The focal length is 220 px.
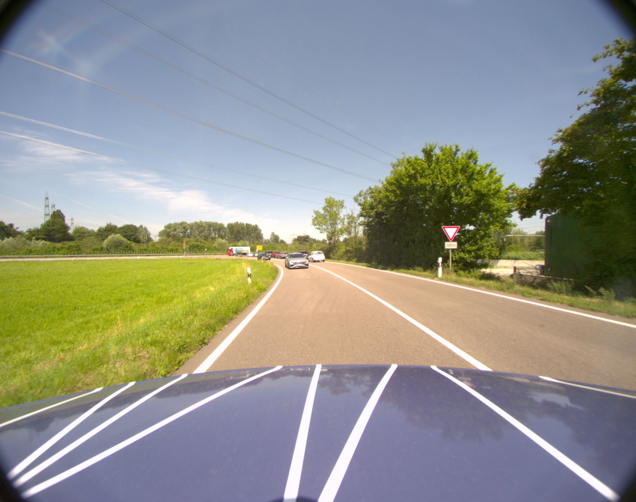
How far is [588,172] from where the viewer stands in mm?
6537

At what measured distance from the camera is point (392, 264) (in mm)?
18522

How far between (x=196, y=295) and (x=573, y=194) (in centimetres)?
1729

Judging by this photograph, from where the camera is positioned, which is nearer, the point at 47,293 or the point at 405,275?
the point at 405,275

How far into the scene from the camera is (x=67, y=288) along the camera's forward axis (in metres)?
15.8

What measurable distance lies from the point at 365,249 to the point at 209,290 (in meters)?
16.7

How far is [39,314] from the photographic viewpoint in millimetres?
9952

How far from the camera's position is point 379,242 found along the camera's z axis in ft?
73.0

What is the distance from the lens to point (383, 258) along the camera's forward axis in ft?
65.7

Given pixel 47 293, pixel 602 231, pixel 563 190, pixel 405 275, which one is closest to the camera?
pixel 602 231

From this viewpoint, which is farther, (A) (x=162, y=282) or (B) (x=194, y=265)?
(B) (x=194, y=265)

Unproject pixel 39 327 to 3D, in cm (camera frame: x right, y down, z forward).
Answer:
(-998, 265, 796)

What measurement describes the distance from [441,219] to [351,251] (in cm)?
1777

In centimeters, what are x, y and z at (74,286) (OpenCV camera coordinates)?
(-1825, 248, 1665)

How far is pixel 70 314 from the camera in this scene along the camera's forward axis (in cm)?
996

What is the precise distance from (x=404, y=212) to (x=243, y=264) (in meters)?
30.6

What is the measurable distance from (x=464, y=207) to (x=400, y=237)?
6.36 metres

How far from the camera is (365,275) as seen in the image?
14183 millimetres

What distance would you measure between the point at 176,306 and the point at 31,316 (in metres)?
5.33

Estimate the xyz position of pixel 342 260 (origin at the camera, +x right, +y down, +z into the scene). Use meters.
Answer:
(3.37, 1.04, 31.75)

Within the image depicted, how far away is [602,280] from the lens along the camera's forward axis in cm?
615

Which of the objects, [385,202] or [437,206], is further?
[385,202]

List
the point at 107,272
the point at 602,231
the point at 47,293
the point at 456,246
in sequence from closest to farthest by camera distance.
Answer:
the point at 602,231
the point at 456,246
the point at 47,293
the point at 107,272
